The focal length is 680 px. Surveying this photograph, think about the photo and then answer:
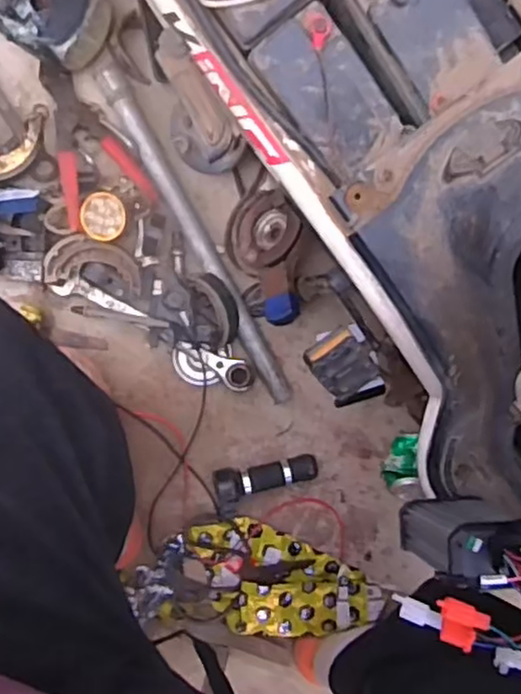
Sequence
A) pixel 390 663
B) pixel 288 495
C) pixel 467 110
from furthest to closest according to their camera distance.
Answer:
pixel 288 495 → pixel 390 663 → pixel 467 110

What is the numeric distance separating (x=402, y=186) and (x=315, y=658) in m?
0.59

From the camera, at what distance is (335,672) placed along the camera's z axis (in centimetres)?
76.6

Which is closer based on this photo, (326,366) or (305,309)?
(326,366)

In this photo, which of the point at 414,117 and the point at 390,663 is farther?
the point at 390,663

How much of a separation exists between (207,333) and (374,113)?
0.33 meters

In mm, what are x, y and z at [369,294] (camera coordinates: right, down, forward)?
(93, -44, 586)

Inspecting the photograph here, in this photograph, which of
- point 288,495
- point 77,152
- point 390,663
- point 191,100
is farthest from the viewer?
point 288,495

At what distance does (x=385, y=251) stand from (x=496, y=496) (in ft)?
0.93

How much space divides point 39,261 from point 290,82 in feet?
1.27

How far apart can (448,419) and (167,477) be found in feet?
1.19

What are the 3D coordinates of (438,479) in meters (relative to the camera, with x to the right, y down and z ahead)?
(0.179, 0.134, 0.680)

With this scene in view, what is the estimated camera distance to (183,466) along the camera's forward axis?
2.780ft

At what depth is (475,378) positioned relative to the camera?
2.143 ft

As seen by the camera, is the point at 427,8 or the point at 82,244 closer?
the point at 427,8

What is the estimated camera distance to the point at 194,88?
2.082 feet

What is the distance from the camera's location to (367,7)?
1.870 ft

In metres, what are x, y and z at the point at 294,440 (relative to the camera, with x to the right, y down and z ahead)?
(0.044, 0.122, 0.876)

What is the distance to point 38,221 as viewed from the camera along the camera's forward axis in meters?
0.82

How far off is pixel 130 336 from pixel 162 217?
0.493 ft

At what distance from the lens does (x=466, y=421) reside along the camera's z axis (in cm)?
66.7

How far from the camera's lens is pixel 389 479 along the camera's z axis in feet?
2.82

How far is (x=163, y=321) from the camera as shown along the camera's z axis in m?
0.81
